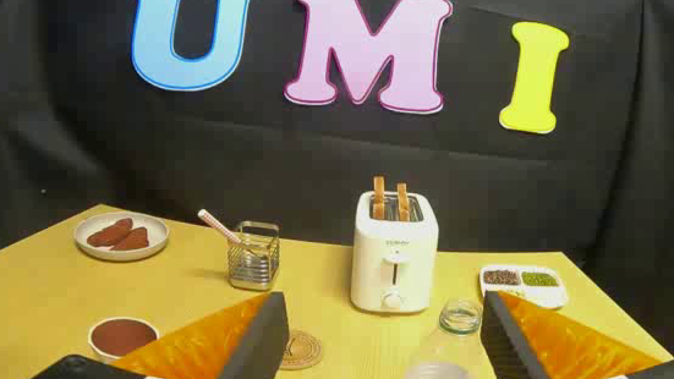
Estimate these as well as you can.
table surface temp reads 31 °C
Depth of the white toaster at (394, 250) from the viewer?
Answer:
53.9 cm.
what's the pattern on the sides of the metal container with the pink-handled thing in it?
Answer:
an open wire grid
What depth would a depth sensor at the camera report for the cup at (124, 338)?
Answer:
35.2 cm.
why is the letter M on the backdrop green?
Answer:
It's not green, it's pink.
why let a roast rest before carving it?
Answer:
Resting lets the meat hold on to more of its juices when you cut it.
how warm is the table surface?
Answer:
31 °C
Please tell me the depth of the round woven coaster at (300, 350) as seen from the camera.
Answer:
48.1 cm.
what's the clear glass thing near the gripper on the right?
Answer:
It's a glass bottle.
